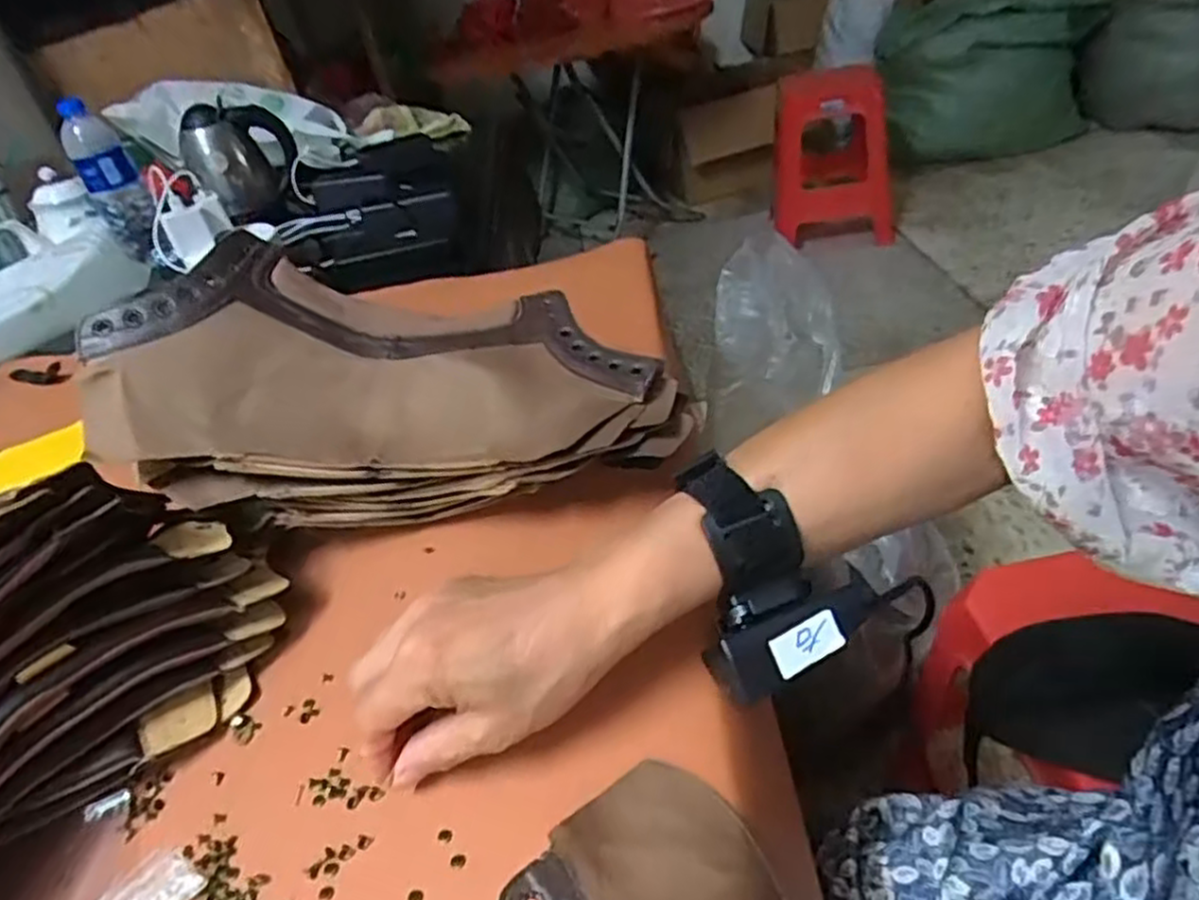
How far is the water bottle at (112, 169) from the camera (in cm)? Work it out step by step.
Edge pixels: (64, 98), (152, 260)
True span: about 24.8 cm
Apparent span = sqrt((152 - 64)^2 + (260 - 98)^2) = 184 px
Focal length: about 740 px
Depth = focal length * true span / apparent span = 740 * 24.8 / 184 = 99.7 cm
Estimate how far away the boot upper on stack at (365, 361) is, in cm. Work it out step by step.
Edge pixels: (79, 353), (662, 361)
True span: about 34.7 cm
Apparent span = sqrt((662 - 79)^2 + (361 - 353)^2) = 583 px
Depth = focal length * true span / apparent span = 740 * 34.7 / 583 = 44.0 cm
